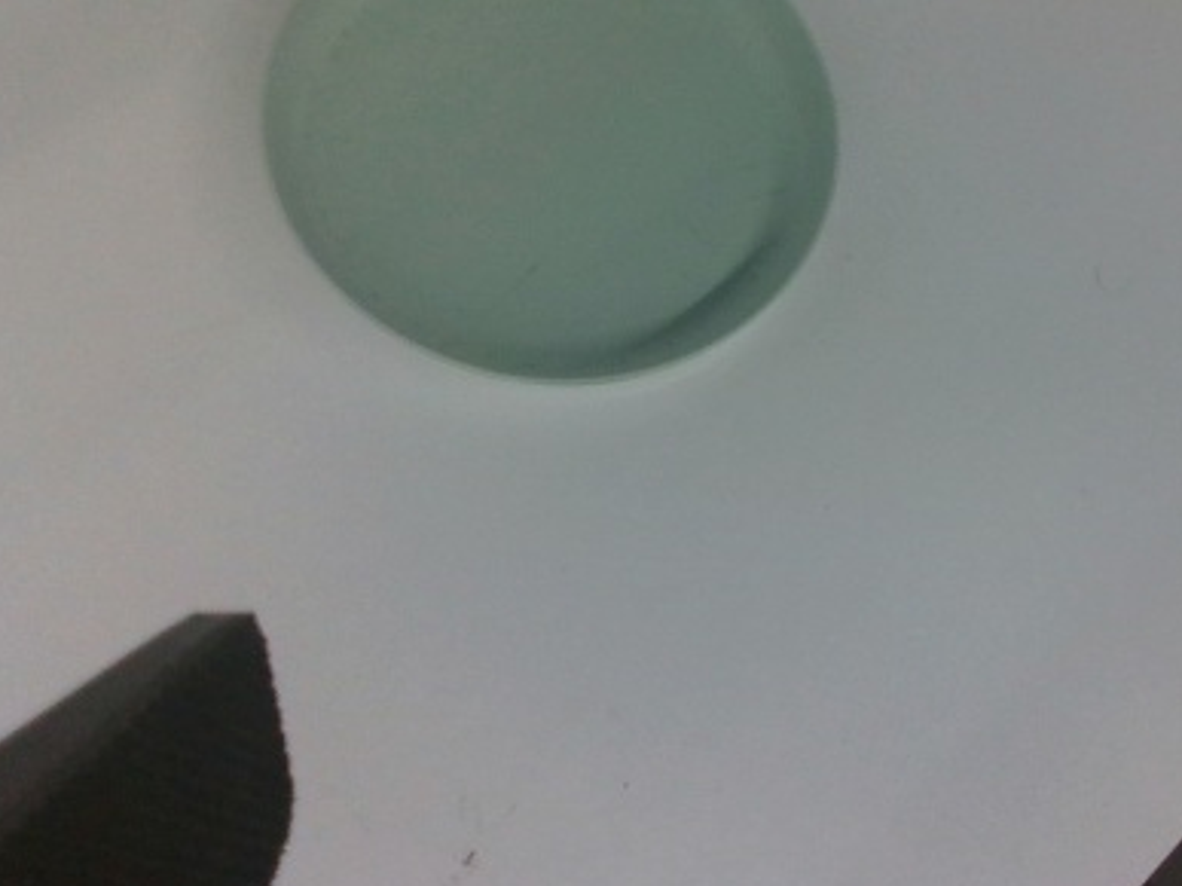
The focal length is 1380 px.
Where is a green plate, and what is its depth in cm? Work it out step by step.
Position in the image: (554, 105)
Opposite edges: (299, 4), (802, 255)
Size in the image = sqrt((802 - 299)**2 + (255 - 4)**2) = 562 px
Actual size ~ 19.1 cm
Distance = focal length * actual size / size in the image = 1380 * 19.1 / 562 = 46.9 cm
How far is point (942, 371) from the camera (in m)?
0.471
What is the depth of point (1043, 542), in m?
0.457
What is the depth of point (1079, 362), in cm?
48.1
